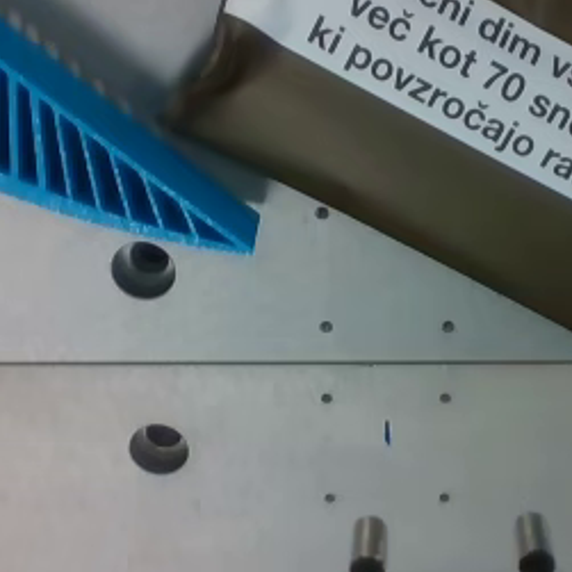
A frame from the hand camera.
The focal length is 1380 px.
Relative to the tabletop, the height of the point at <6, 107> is 0.026 m.
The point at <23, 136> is 0.029 m above the tabletop.
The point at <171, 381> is 0.000 m above the tabletop.
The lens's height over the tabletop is 0.369 m.
